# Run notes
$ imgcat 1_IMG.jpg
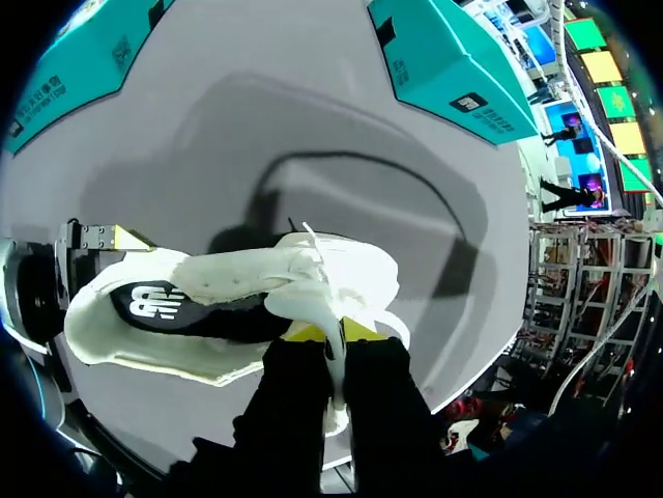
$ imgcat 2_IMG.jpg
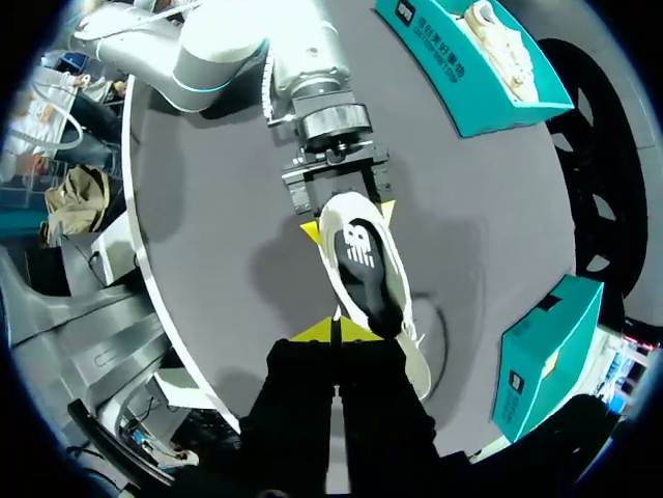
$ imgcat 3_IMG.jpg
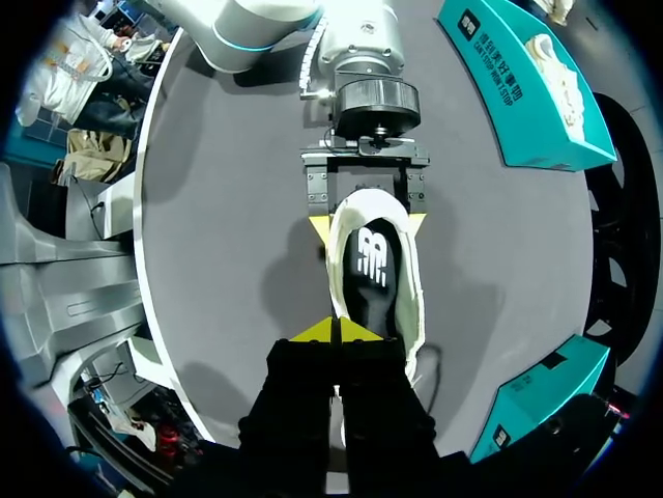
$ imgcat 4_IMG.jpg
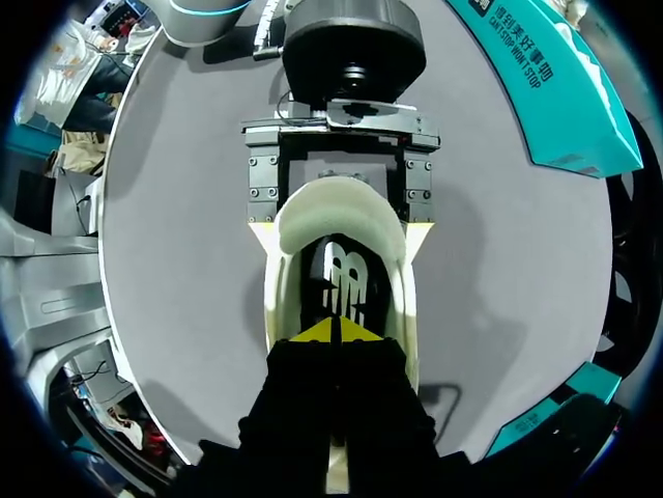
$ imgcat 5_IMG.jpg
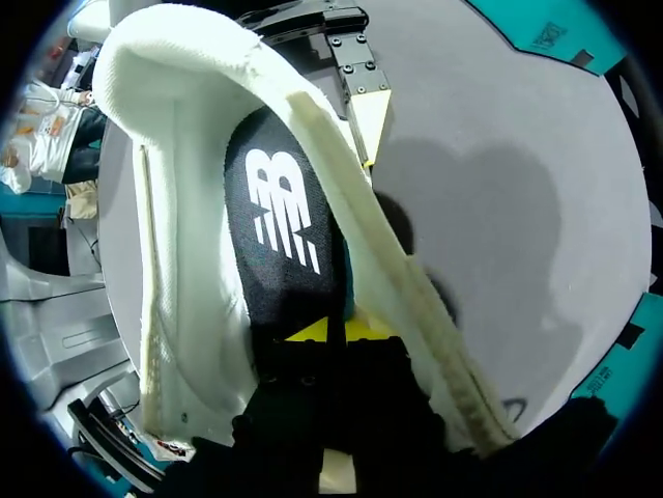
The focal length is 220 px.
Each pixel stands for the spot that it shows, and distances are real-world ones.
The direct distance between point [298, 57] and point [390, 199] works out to 14.0cm.
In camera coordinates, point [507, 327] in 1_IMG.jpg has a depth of 48.6cm.
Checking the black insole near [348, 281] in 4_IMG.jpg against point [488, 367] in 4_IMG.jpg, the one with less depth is the black insole near [348, 281] in 4_IMG.jpg.
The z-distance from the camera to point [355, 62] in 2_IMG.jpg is 29.5cm.
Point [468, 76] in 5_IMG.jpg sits 11.1cm from the camera.
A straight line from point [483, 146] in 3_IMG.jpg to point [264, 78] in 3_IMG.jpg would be 35.7cm long.
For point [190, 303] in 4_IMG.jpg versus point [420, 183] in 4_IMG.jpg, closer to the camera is point [420, 183] in 4_IMG.jpg.
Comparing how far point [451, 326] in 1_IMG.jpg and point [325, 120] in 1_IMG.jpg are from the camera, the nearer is point [325, 120] in 1_IMG.jpg.
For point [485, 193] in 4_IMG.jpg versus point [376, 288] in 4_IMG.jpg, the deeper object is point [485, 193] in 4_IMG.jpg.
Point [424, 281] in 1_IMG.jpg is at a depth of 29.9cm.
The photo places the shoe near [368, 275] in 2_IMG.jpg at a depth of 27.3cm.
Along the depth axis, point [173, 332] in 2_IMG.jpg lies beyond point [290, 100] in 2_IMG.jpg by 9.7cm.
